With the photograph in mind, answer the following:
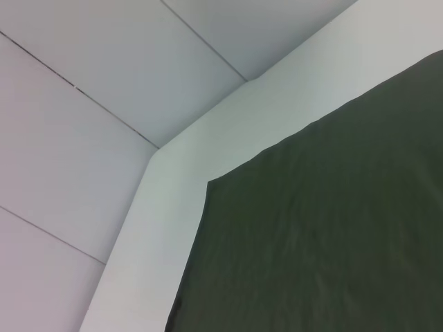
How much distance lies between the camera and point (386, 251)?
1.300 feet

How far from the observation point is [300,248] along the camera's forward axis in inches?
19.32

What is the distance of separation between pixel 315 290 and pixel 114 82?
0.779 m

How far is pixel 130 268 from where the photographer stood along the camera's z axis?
85.7cm

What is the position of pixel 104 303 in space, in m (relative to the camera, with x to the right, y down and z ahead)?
(-0.244, 0.273, 0.852)

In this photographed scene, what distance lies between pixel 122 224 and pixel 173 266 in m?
0.389

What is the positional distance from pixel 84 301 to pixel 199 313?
1.518ft

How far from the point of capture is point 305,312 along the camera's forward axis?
43.0 cm

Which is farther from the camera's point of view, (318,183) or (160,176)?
(160,176)

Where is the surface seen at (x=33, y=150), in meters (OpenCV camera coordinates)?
(-0.437, -0.040, 0.964)

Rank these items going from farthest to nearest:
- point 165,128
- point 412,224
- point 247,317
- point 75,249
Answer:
point 165,128 → point 75,249 → point 247,317 → point 412,224

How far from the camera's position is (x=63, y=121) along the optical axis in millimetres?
1037

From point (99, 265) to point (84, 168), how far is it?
0.778ft

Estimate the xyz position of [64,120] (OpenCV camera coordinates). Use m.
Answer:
(-0.395, -0.118, 1.041)

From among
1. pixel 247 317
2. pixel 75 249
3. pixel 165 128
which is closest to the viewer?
pixel 247 317

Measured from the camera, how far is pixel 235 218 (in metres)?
0.645

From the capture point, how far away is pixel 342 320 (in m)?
0.390

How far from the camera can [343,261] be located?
429mm

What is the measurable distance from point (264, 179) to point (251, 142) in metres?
0.131

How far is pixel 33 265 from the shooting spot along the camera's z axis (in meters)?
0.886

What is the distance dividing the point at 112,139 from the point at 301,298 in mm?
808

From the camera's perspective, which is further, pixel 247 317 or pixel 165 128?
pixel 165 128
